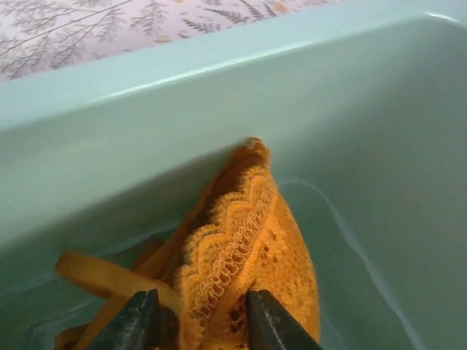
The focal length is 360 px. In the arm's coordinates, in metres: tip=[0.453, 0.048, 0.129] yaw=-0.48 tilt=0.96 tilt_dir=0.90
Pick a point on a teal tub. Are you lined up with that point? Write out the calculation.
Teal tub: at (387, 87)
Going straight down, the gripper lands at: (202, 310)
Error right in the picture: about 0.066 m
Error up in the picture: about 0.076 m
Picture right, in the arm's axes = (cos(yaw), sin(yaw)) = (cos(-0.48), sin(-0.48)) = (0.887, -0.462)
Picture up, in the arm's axes = (-sin(yaw), cos(yaw)) = (0.462, 0.887)
Move = error right * picture right + error up * picture up = 0.066 * (0.887, -0.462) + 0.076 * (0.462, 0.887) = (0.094, 0.037) m
Goal = tip + move = (0.453, 0.048) + (0.094, 0.037) = (0.547, 0.085) m
Distance to move = sqrt(0.094^2 + 0.037^2) = 0.101 m
Lined up (within 0.02 m)? 0.101 >= 0.02, so no
